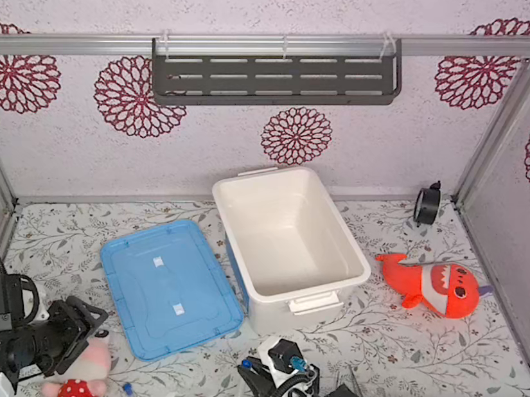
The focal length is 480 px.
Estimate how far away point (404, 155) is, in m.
1.191
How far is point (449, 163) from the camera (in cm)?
120.5
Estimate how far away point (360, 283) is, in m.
0.873
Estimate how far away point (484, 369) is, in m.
0.943
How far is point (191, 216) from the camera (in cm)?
121.1
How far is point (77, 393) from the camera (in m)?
0.840
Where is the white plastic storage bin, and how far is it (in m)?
(292, 248), 1.151 m
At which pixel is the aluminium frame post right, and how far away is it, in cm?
(506, 138), 110.5 cm
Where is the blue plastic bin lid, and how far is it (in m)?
(169, 294), 1.066 m
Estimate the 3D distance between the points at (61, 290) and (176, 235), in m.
0.294
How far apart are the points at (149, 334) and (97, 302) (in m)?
0.148
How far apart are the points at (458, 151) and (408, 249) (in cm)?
28.1
